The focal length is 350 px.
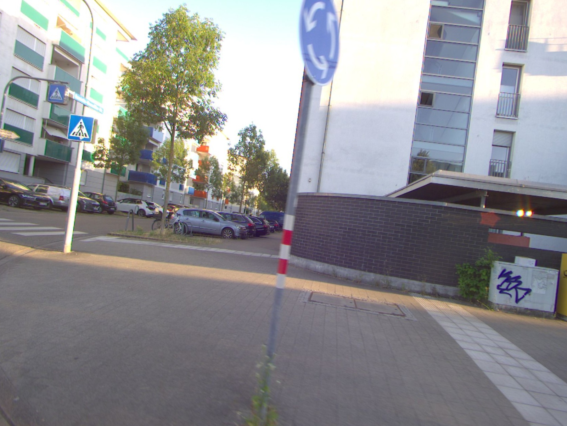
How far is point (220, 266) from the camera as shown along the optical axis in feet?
28.8

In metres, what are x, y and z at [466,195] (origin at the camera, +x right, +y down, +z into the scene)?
(4.51, -0.41, 8.57)

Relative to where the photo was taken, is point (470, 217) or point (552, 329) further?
point (470, 217)

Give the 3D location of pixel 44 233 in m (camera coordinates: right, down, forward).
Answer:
(-8.19, 0.69, 12.10)

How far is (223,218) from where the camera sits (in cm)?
2224

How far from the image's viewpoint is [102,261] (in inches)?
321

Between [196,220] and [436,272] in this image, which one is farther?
[196,220]

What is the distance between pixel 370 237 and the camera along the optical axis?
318 inches

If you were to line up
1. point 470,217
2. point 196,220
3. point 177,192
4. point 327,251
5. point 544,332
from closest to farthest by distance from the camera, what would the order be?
point 544,332 < point 470,217 < point 327,251 < point 196,220 < point 177,192

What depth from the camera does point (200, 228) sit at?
1838cm

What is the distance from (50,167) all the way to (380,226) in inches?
1282

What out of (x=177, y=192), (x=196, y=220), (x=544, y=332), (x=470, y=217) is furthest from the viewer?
(x=177, y=192)

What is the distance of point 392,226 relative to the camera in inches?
311

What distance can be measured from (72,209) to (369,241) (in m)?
20.9

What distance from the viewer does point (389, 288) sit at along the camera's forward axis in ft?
25.6

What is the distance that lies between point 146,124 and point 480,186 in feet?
38.4

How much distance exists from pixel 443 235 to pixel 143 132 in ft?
94.3

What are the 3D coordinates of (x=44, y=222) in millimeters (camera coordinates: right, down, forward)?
(-10807, 400, 15999)

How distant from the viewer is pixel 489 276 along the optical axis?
24.2 ft

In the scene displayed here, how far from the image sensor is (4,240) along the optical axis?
9532 mm

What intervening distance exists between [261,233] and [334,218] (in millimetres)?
14815

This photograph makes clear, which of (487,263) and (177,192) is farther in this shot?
(177,192)

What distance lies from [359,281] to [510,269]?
3.06 meters
